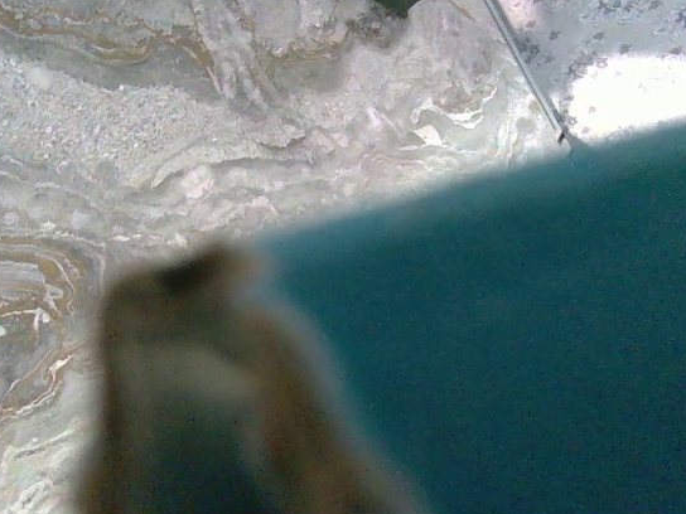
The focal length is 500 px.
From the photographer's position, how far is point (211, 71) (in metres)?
0.304

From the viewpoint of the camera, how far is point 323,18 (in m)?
0.380

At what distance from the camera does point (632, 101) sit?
25.24 inches

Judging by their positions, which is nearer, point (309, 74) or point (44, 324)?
point (44, 324)

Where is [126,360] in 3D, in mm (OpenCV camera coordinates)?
(-103, 49, 233)

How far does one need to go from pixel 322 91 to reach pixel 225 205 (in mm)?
129

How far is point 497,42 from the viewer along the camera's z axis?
564mm

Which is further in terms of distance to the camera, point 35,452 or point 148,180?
point 148,180

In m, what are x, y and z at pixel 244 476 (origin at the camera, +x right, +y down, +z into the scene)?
(-0.014, 0.032, 0.073)

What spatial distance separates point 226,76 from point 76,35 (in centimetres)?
8.8

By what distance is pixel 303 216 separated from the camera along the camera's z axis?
0.330 meters

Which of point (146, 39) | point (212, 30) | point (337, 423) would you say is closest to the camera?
point (337, 423)

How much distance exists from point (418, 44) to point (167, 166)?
11.44 inches

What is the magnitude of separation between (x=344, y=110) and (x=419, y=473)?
0.335 metres

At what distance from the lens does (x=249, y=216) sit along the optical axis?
30.3cm

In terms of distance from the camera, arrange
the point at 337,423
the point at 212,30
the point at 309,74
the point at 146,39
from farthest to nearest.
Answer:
1. the point at 309,74
2. the point at 212,30
3. the point at 146,39
4. the point at 337,423

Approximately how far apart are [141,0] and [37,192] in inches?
5.27

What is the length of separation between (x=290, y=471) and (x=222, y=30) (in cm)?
31.0

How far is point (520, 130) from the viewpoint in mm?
556

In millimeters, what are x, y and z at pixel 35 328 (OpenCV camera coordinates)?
(-138, 32, 218)

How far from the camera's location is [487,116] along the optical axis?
1.688 ft

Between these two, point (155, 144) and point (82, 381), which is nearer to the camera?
point (82, 381)

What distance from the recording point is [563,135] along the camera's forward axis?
645 mm
